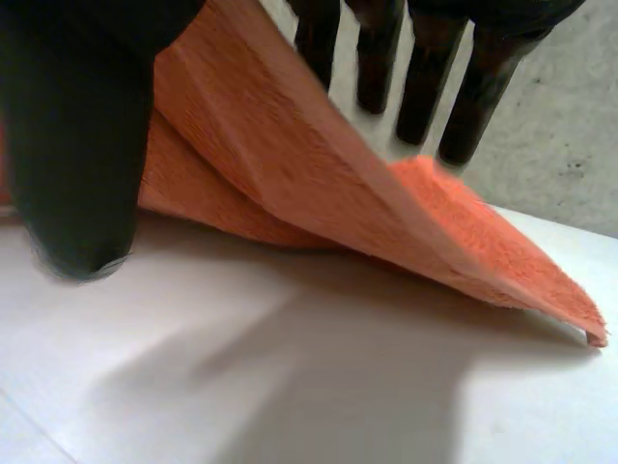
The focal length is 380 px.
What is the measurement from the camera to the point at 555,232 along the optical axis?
459 millimetres

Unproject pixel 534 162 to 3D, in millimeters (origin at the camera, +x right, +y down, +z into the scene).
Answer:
(304, -88, 501)

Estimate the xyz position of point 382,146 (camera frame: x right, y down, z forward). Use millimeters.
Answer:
(121, -129, 596)

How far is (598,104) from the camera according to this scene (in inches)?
17.94

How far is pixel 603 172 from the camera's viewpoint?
1.534 ft

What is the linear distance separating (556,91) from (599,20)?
0.081 meters

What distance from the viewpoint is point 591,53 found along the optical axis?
448 millimetres

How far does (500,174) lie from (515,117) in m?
0.076

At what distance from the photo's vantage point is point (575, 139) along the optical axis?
47.4 cm

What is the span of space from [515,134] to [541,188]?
0.259 feet

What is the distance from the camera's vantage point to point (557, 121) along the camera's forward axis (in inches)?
18.83

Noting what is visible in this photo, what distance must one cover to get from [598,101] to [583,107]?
1.5cm

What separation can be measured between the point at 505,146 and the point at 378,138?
0.592 ft

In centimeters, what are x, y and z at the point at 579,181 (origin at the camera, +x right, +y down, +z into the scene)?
(35.0, -6.1, 48.1)

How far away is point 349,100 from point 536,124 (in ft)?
0.874

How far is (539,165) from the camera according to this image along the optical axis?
0.499 m

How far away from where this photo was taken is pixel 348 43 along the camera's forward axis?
1.918 ft

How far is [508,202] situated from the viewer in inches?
20.70
